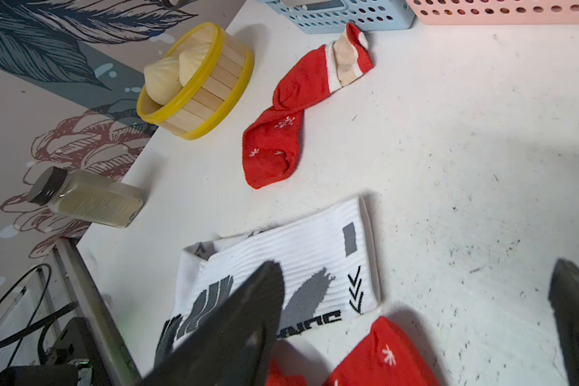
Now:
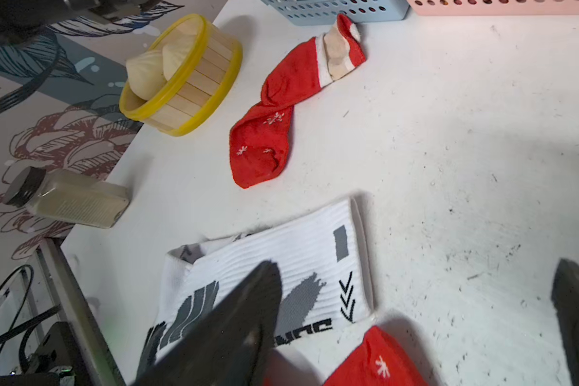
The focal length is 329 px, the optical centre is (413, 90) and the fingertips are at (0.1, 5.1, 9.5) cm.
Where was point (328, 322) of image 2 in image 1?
[337, 313]
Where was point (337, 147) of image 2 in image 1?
[345, 150]
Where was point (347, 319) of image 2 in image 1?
[356, 311]
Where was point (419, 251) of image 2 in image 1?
[424, 246]
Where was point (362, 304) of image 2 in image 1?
[369, 297]
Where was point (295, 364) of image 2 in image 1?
[305, 354]
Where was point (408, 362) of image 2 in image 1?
[413, 350]
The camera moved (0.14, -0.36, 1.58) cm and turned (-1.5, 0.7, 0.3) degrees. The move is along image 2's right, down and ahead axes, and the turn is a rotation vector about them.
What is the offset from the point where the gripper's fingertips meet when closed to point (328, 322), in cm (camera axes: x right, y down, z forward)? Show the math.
Same point in image 1: (337, 313)
Lens distortion: small
Without the rotation = (337, 313) rotated by (1.5, -0.7, -0.3) degrees = (335, 302)
Parallax in y = 302 − 322 = -20 px
Pixels from centre = 302 − 90 = 212 px
Depth = (focal length × move down − pixels from centre × move ahead) / parallax = (329 × (-0.36) − 212 × 1.58) / (-20) = (-118.44 − 334.96) / (-20) = -453.4 / (-20) = 22.7 cm
Right of the camera ≈ -5.9 cm
Down from the camera ≈ 15.0 cm
From the fingertips = (right, down, depth) − fingertips = (-5.9, 15.0, 22.7) − (0.1, 5.1, 9.5) = (-6.0, 9.9, 13.2) cm
Between the fingers? no
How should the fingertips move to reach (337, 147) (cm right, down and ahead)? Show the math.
Same point in image 1: (345, 150)
Lens distortion: small
Without the rotation = (345, 150) rotated by (1.5, -0.7, -0.3) degrees = (341, 142)
Parallax in y = 142 − 147 = -5 px, too small to triangulate
Estimated depth ≈ 32.1 cm
Right of the camera ≈ -7.5 cm
Down from the camera ≈ 5.3 cm
From the fingertips = (right, down, depth) − fingertips = (-7.5, 5.3, 32.1) − (0.1, 5.1, 9.5) = (-7.6, 0.2, 22.6) cm
Between the fingers? no
